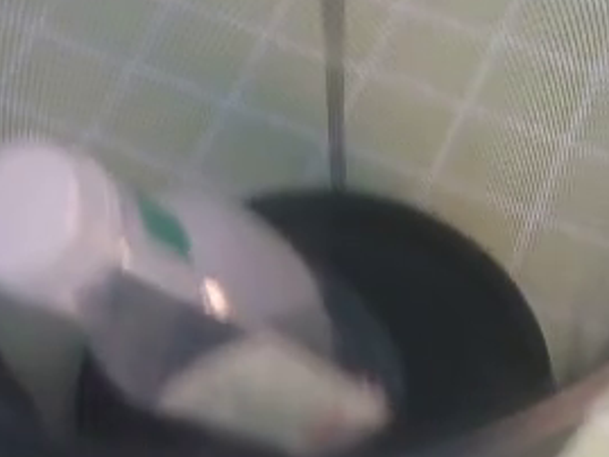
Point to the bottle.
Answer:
(179, 297)

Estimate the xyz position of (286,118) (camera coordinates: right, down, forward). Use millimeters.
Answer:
(-8, -48, 614)

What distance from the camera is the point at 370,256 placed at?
1.782ft

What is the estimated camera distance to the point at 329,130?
0.60 meters

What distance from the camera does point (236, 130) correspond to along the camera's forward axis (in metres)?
0.61

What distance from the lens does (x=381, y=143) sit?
0.58 metres

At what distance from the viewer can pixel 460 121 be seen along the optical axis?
1.876 ft

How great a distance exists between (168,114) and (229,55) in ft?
0.13

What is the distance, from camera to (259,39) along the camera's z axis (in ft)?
2.05

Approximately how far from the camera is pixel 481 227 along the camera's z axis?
0.55 m

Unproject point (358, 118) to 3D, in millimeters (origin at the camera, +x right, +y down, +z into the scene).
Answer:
(23, -46, 582)

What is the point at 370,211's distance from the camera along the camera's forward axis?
1.809 feet
